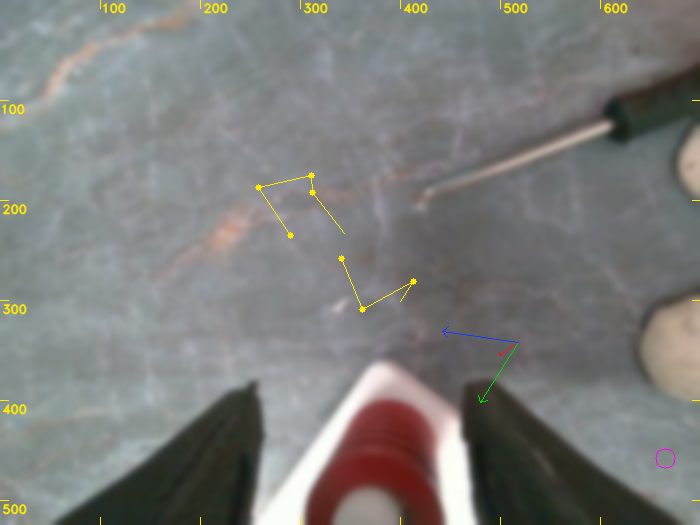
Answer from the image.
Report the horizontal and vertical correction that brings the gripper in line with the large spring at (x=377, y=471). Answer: 0.6 cm to the right and 0.5 cm down in the end effector's frame.
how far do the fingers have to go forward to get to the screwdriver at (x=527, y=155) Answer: Still 8.1 cm.
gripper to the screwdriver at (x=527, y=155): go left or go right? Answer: Right, judging by the image.
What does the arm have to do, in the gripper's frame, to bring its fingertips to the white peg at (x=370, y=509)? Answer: Approximately 0.4 cm to the right, 0.9 cm down and 1.8 cm back.
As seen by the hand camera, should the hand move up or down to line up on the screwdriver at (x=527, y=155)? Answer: The answer is up.
